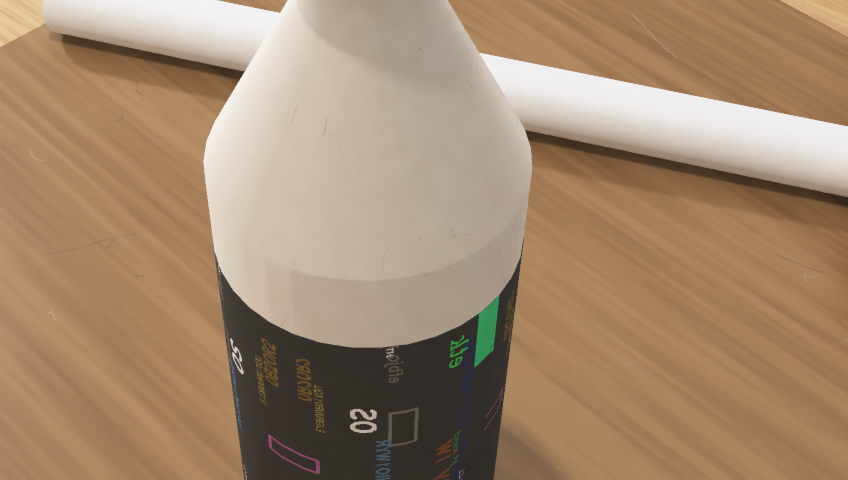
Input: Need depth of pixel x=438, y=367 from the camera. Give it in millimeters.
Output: 291 millimetres.
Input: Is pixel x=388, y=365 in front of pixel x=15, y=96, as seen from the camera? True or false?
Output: True.
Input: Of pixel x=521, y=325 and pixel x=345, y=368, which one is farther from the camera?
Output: Pixel x=521, y=325.
